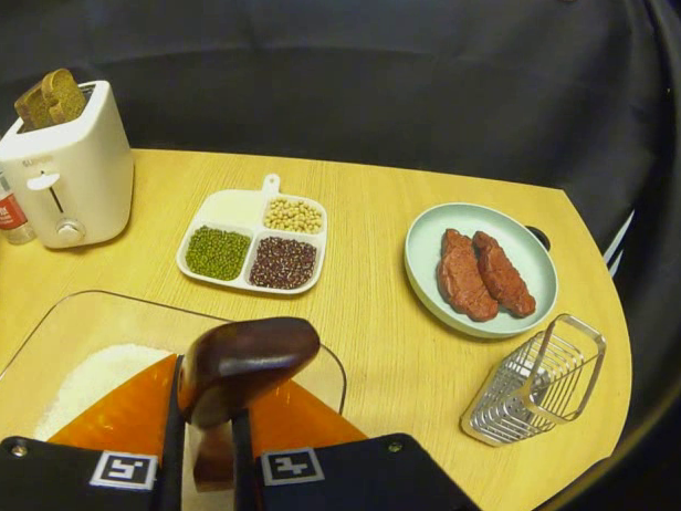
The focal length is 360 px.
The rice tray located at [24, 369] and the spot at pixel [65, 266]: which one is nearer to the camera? rice tray located at [24, 369]
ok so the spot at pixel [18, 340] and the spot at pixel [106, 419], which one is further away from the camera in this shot spot at pixel [18, 340]
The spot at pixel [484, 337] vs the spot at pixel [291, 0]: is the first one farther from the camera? no
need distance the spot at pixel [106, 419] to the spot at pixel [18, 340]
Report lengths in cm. 31.7
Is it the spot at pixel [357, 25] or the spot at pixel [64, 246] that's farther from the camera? spot at pixel [357, 25]
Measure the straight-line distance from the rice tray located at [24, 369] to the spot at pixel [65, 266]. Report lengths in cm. 16.1
